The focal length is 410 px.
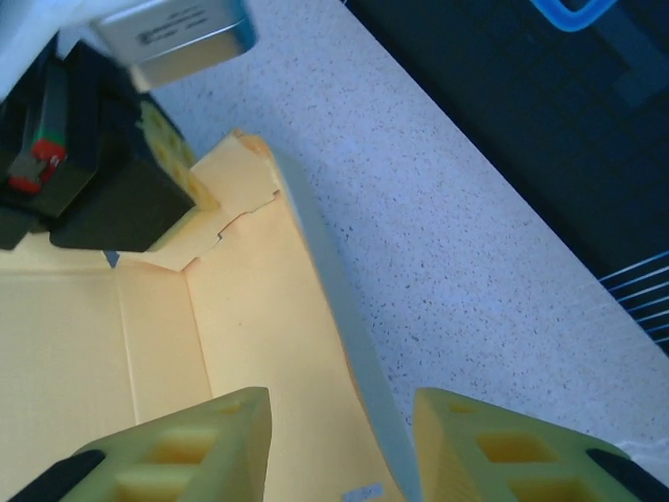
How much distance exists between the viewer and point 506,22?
1.470 ft

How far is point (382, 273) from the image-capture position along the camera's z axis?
1.174ft

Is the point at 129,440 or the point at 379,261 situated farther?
the point at 379,261

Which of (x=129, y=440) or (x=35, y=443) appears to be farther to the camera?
(x=35, y=443)

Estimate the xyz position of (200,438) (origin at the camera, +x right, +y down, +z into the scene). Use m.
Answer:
(-0.024, 0.032, 0.071)

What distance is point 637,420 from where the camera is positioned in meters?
0.433

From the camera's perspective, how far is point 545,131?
1.587 feet

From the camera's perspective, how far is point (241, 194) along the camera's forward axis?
20.2 centimetres

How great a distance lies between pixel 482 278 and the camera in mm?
416

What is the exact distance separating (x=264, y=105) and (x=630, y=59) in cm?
36.6

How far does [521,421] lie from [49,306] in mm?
200

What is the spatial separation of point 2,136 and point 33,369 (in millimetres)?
108

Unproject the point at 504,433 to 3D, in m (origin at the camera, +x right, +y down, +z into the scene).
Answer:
(0.029, 0.031, 0.071)

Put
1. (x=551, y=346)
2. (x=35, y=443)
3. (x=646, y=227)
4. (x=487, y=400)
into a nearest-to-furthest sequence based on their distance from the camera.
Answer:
1. (x=35, y=443)
2. (x=487, y=400)
3. (x=551, y=346)
4. (x=646, y=227)

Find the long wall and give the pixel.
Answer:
(339, 418)

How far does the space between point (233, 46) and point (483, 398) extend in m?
0.332

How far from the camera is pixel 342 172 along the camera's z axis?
0.389 meters

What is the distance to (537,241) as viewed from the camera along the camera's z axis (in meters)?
0.494
